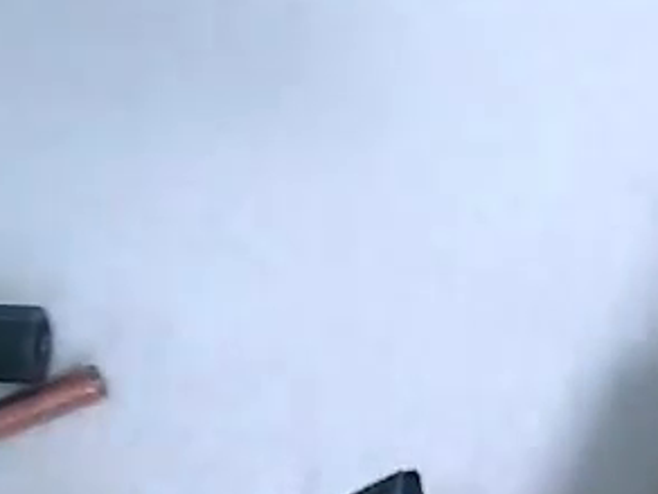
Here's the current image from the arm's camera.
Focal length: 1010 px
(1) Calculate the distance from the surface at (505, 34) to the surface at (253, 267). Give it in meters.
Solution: 0.083 m
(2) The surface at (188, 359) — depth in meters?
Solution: 0.247 m
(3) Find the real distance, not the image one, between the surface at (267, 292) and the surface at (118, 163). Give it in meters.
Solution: 0.045 m
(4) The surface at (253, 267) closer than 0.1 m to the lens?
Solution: no
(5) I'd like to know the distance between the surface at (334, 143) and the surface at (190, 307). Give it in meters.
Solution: 0.052 m
